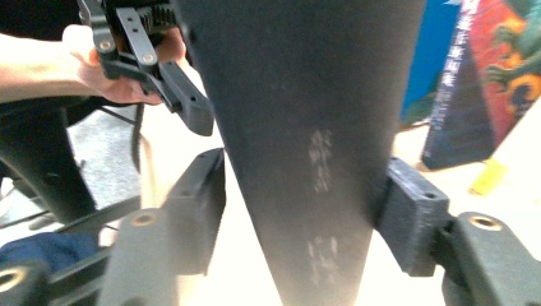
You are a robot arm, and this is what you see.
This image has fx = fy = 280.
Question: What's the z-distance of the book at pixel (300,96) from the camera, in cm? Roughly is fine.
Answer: ~5 centimeters

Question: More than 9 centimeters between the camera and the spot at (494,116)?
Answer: Yes

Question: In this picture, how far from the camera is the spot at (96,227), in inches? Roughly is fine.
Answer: ~17 inches

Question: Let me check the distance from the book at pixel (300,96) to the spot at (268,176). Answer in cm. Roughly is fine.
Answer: ~2 centimeters

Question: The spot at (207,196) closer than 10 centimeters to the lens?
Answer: Yes

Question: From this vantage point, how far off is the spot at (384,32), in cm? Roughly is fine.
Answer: ~5 centimeters

